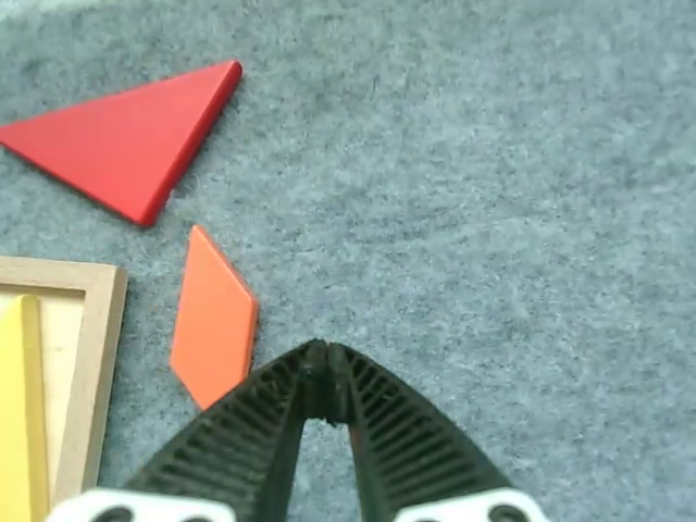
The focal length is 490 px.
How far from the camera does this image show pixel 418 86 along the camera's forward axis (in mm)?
183

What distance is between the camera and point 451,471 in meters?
0.09

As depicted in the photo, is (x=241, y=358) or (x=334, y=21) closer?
(x=241, y=358)

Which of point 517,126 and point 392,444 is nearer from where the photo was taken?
point 392,444

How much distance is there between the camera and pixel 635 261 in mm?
171

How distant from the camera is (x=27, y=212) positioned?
0.599 feet

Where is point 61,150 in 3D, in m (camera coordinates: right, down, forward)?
(-0.109, -0.040, 0.178)

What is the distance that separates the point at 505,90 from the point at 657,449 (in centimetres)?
13.4

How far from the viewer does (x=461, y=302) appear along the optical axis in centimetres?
17.2

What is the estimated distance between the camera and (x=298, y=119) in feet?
0.60

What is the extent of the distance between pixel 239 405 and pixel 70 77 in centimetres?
16.1

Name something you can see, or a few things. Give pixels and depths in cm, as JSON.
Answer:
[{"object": "red triangle", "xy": [129, 136], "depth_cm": 17.8}, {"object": "carpet", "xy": [522, 216], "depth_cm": 17.5}, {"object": "orange parallelogram", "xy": [214, 315], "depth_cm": 17.2}]

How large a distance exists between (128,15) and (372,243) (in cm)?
13.1

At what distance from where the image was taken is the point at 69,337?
17.2cm

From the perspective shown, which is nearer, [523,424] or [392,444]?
[392,444]

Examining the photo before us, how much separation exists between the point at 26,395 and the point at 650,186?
22.6cm

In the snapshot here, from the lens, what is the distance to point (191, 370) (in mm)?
169

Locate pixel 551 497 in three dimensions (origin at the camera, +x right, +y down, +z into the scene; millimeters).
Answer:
(62, 77, 161)
